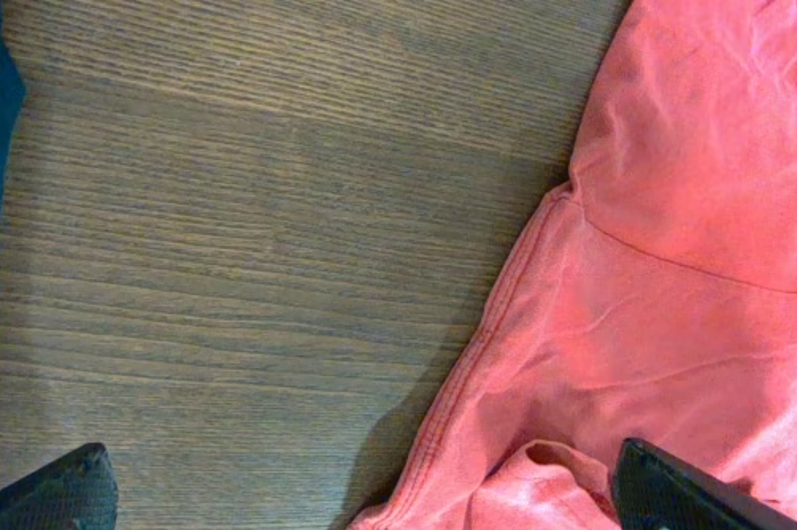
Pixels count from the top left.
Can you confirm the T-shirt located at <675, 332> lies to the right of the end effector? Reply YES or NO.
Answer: YES.
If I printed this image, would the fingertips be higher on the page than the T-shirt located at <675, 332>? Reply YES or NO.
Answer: NO.
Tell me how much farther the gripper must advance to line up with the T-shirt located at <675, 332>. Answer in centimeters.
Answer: Approximately 14.1 cm.
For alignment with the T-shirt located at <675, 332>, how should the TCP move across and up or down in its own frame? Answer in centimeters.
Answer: Right 14.8 cm and down 5.6 cm.
